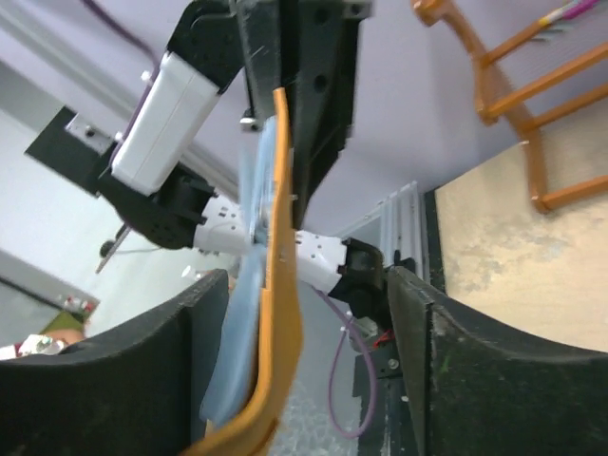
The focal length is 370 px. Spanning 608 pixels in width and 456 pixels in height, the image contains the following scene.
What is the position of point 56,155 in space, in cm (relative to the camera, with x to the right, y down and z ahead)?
(-76.3, -23.4, 110.8)

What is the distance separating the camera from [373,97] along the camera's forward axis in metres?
0.65

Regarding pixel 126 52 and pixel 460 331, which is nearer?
pixel 460 331

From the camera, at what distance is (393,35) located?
0.57 metres

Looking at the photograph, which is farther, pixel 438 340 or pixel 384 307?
pixel 384 307

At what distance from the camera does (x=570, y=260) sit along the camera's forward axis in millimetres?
432

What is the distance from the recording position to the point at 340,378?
0.60 m

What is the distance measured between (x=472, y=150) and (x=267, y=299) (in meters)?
0.66

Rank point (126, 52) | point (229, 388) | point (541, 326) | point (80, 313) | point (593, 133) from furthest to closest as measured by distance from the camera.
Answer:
1. point (80, 313)
2. point (126, 52)
3. point (593, 133)
4. point (541, 326)
5. point (229, 388)

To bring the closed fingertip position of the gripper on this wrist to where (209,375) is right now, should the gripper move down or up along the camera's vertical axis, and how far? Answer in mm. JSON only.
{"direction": "down", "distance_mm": 29}

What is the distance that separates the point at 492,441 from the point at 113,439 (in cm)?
6.9

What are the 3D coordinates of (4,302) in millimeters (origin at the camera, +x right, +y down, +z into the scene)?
(-1908, 434, 2295)

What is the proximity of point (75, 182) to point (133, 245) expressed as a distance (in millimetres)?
1701

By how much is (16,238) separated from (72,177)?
170.9 cm

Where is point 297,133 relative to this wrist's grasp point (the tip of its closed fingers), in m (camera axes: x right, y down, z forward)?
(-0.006, -0.071, 0.057)

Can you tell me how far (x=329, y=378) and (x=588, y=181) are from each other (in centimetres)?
46.4

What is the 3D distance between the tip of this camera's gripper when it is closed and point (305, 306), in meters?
0.67

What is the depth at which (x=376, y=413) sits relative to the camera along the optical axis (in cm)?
50.6

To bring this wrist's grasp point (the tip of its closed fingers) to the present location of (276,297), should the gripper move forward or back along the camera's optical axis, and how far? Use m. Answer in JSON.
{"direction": "back", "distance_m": 0.028}

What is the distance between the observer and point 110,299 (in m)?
2.55

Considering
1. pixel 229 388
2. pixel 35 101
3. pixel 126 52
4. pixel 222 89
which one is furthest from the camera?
pixel 35 101

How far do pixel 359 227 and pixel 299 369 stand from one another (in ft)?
1.07

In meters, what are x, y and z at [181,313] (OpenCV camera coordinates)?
(-0.033, 0.021, 0.096)

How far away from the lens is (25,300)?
2352mm

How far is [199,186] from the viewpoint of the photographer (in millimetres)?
478

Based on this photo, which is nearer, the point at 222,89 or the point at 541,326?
the point at 222,89

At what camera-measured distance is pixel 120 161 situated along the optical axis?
0.40 meters
